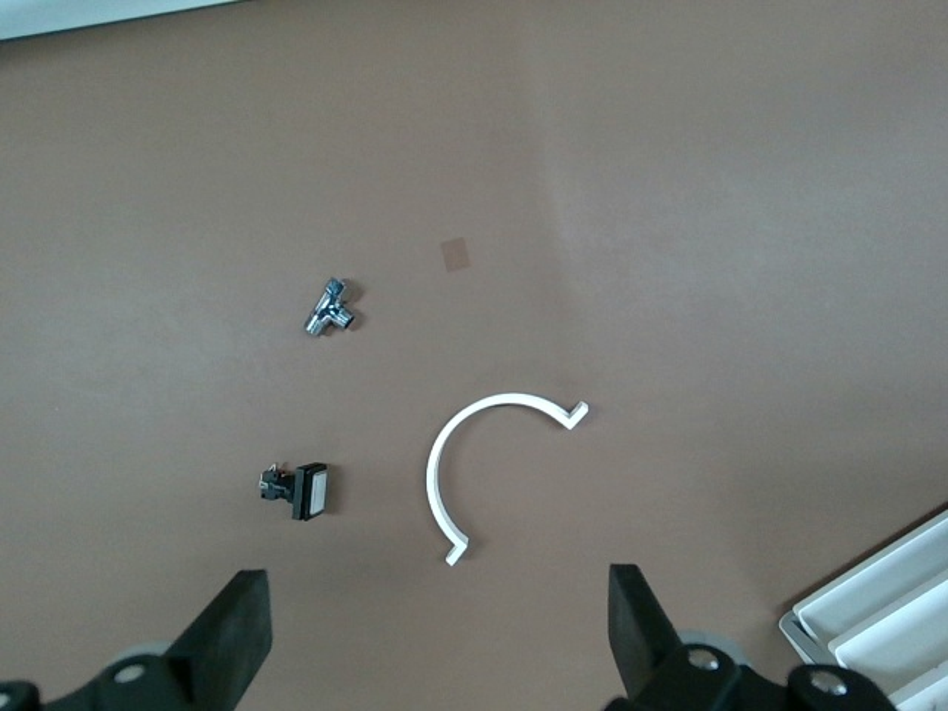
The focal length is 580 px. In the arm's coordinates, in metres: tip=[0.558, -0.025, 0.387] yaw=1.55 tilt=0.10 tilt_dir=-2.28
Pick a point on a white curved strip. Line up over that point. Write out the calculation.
White curved strip: pixel (508, 399)
Where the gripper would land: (500, 415)
Gap right in the image ≈ 0.010 m
Gap up in the image ≈ 0.017 m
Image right, in the arm's axes = (cos(yaw), sin(yaw)) = (cos(1.55), sin(1.55)) = (0.021, 1.000)
Image up, in the arm's axes = (-sin(yaw), cos(yaw)) = (-1.000, 0.021)
Move = gap right × image right + gap up × image up = 0.010 × (0.021, 1.000) + 0.017 × (-1.000, 0.021) = (-0.017, 0.010) m
Target = tip + move = (0.558, -0.025) + (-0.017, 0.010) = (0.541, -0.015) m
Distance to move = √((-0.017)² + 0.010²) = 0.01972 m
Lined up before the move (within 0.02 m)? 0.01972 < 0.02, so yes
